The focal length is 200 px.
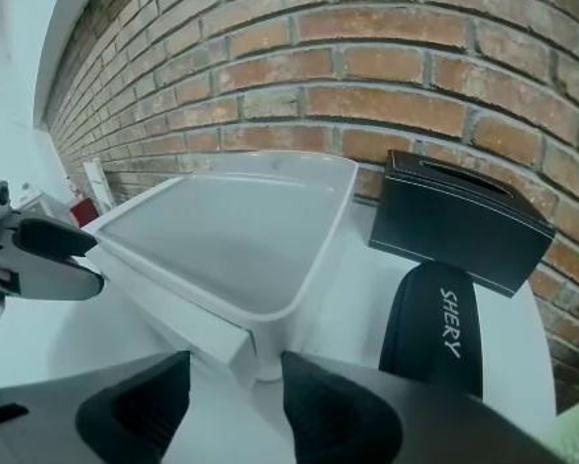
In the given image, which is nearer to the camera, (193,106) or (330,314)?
(330,314)

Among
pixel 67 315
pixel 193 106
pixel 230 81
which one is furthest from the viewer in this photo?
pixel 193 106

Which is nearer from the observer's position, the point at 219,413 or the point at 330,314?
the point at 219,413

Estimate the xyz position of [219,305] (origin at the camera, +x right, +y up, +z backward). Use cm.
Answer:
(-2.9, -3.2, -7.8)

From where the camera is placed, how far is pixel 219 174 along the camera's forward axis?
225 millimetres

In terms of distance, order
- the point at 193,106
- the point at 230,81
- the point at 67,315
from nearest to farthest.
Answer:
the point at 67,315, the point at 230,81, the point at 193,106

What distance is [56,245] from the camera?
0.116 metres

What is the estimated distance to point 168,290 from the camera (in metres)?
0.091

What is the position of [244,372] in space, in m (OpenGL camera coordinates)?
(-0.019, -0.069, -0.082)

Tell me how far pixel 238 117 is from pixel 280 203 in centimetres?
29.1

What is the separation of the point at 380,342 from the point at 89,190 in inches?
74.96

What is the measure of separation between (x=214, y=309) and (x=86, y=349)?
17.5 cm

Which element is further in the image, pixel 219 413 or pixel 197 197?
pixel 197 197

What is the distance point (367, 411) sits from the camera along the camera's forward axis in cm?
4.7

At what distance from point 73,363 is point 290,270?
0.223 metres

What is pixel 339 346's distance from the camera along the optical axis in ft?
0.470

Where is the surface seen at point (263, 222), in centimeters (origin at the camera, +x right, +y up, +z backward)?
(-1.8, 0.7, -13.5)

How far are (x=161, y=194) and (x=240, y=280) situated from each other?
16.8 centimetres

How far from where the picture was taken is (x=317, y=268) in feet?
0.323

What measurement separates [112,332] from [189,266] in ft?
0.467

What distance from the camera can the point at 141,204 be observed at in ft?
0.564

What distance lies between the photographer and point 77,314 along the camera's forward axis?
133 mm

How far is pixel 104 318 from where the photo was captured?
5.43 inches
